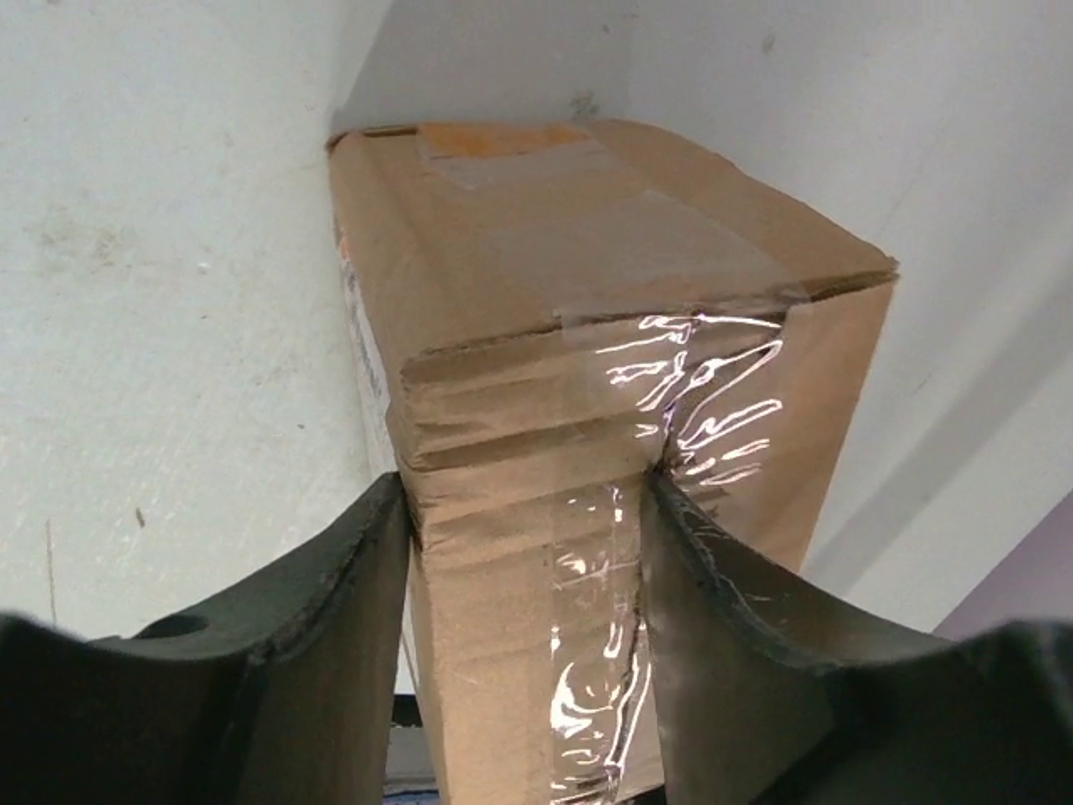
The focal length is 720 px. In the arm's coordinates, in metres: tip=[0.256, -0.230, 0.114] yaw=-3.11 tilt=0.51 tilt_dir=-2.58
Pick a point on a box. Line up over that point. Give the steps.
Box: pixel (621, 309)
Spot straight below the gripper: (528, 490)
Gap right in the image ≈ 0.010 m
Gap up in the image ≈ 0.047 m
Image right, in the arm's axes = (cos(yaw), sin(yaw)) = (cos(-3.11), sin(-3.11)) = (-1.000, -0.032)
Image up, in the arm's axes = (-sin(yaw), cos(yaw)) = (0.032, -1.000)
Move = gap right × image right + gap up × image up = 0.010 × (-1.000, -0.032) + 0.047 × (0.032, -1.000) = (-0.008, -0.047) m
Goal = tip + move = (0.256, -0.230) + (-0.008, -0.047) = (0.248, -0.277) m
Distance to move = √((-0.008)² + (-0.047)²) = 0.048 m
Lined up before the move (within 0.02 m)? 0.048 ≥ 0.02, so no
